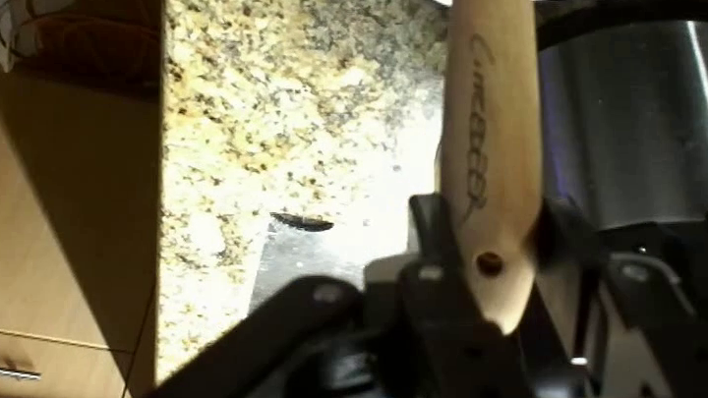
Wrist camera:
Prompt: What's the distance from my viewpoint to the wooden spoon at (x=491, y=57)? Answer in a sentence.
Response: The range from the camera to the wooden spoon at (x=491, y=57) is 16.3cm.

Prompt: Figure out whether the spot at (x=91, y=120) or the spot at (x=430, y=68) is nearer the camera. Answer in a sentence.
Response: In the comparison between the spot at (x=430, y=68) and the spot at (x=91, y=120), the closer to the camera is the spot at (x=430, y=68).

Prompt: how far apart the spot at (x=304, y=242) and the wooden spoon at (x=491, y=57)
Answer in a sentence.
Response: The distance of the spot at (x=304, y=242) from the wooden spoon at (x=491, y=57) is about 70.3cm.

